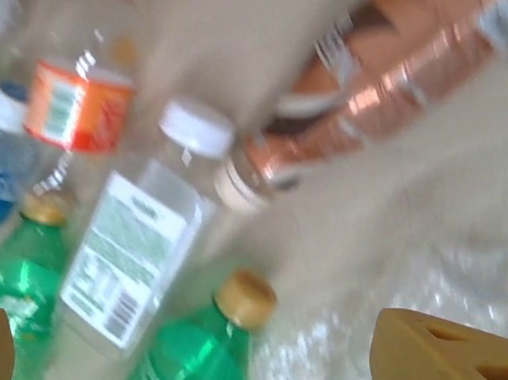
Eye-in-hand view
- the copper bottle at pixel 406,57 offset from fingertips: right 0.084 meters; up 0.019 meters; forward 0.126 meters
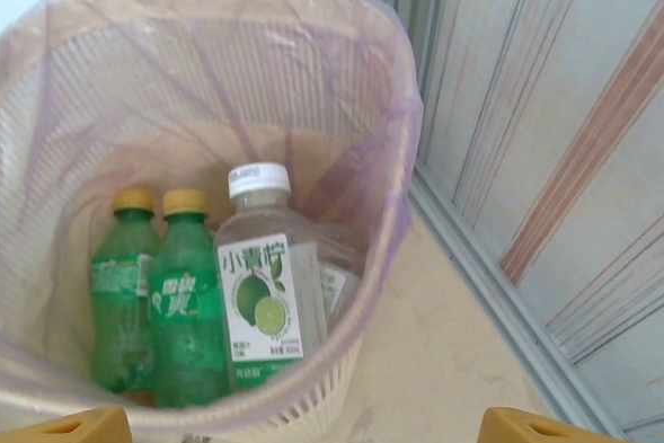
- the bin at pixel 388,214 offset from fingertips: right 0.032 meters; up 0.013 meters; forward 0.095 meters
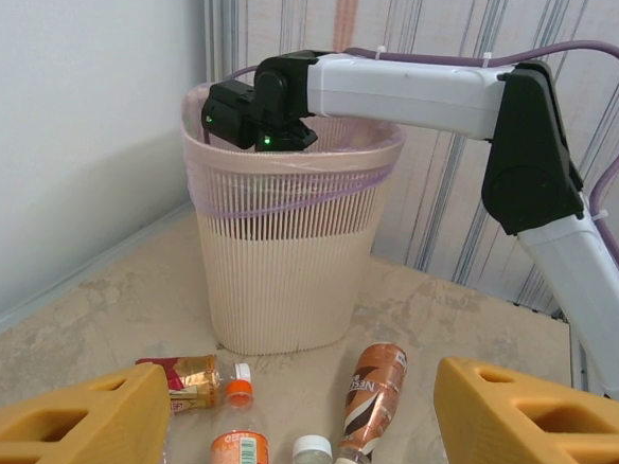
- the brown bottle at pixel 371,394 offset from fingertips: right 0.082 meters; down 0.295 meters; forward 0.260 meters
